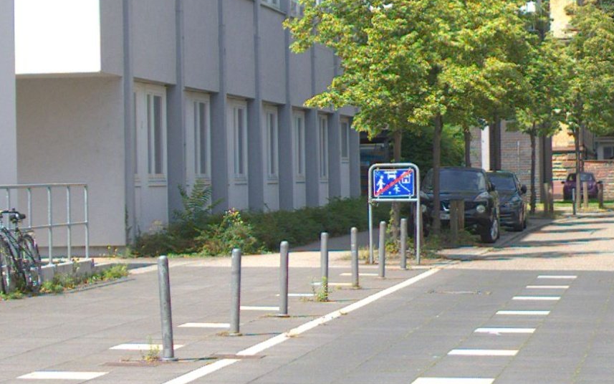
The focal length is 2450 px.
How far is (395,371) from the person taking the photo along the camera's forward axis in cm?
1815

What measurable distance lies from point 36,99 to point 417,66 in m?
6.64

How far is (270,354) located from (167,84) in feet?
84.8

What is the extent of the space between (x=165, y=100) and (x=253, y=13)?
8826mm

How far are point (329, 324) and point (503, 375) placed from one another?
5828mm

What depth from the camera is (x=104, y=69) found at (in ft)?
134

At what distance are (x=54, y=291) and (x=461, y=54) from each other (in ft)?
69.5

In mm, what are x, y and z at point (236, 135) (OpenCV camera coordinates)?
(-1475, -1170, 51719)

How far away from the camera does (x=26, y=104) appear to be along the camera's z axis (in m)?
35.8

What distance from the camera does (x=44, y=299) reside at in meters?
26.9

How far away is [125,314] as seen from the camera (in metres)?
24.6

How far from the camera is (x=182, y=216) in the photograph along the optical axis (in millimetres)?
42146

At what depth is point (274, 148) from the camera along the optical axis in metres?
56.3

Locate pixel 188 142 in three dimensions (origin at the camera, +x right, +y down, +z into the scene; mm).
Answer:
(-2266, -948, 47075)

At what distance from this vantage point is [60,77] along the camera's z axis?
42682mm

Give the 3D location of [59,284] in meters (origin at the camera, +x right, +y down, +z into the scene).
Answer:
(-2.91, 1.07, 28.94)

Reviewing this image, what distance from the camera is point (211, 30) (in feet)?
159
